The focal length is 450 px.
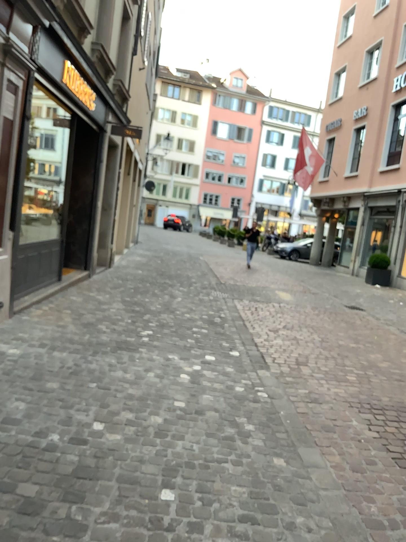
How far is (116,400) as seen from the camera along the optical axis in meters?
3.22

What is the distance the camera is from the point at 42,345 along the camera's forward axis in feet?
13.5

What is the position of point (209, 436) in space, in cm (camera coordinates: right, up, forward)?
(5, -109, 290)

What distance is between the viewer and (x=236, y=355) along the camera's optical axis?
4.88 metres

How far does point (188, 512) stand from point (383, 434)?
1800mm

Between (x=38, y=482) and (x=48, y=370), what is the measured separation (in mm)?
1468

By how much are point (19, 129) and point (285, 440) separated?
12.4 feet

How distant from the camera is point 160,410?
316 cm

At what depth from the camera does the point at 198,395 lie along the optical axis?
11.7ft

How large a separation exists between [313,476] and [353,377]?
2.16 metres

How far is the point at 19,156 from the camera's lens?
4.62 metres

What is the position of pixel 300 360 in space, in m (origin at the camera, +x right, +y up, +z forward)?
(1.06, -1.03, 4.93)

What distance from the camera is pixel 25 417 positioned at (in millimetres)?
2744

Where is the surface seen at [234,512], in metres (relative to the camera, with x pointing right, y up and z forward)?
(0.15, -1.17, 2.16)

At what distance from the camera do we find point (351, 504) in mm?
2393

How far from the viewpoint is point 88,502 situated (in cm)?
206
